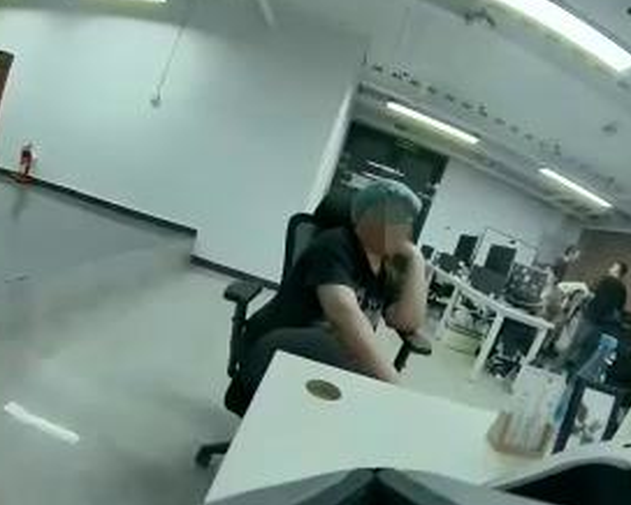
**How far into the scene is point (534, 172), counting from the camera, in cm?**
424.1 cm

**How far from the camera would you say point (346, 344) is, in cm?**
91.4 cm

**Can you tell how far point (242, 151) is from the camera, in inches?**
143.9 in

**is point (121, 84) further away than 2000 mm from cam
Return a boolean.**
true

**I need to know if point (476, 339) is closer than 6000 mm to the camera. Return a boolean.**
true

